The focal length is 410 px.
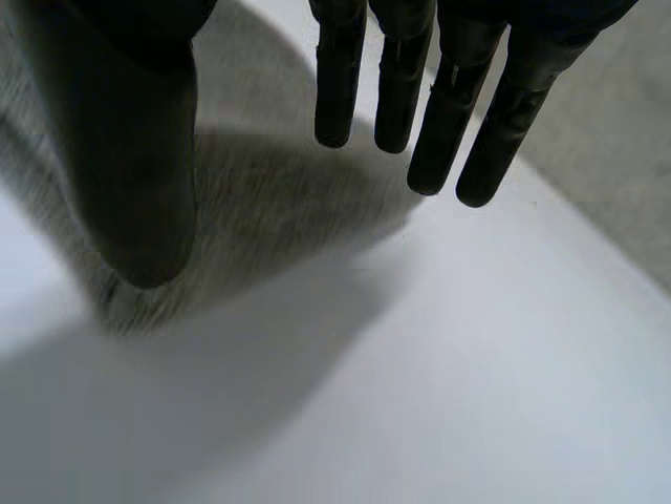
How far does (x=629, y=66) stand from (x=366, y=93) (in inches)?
13.06

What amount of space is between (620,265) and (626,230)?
0.057 m

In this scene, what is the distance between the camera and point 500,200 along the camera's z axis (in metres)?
0.460

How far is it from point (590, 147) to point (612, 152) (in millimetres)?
27

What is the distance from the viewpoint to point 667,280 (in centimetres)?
55.7

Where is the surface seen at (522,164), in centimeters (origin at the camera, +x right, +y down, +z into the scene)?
(27.2, -12.0, 58.7)

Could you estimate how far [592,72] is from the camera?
0.525 meters

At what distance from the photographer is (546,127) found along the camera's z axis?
0.572 m

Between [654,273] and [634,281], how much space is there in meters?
0.062

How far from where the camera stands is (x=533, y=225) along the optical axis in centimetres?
46.5

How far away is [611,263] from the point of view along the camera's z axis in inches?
20.79

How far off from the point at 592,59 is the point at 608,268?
10.45 inches

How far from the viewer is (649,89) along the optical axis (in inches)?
19.72

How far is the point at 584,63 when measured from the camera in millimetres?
526

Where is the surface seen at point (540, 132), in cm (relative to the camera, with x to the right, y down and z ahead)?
(29.4, -16.3, 57.8)

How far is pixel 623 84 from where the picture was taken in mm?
512

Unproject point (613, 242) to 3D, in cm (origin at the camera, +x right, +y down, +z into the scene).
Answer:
(39.6, -0.9, 57.5)
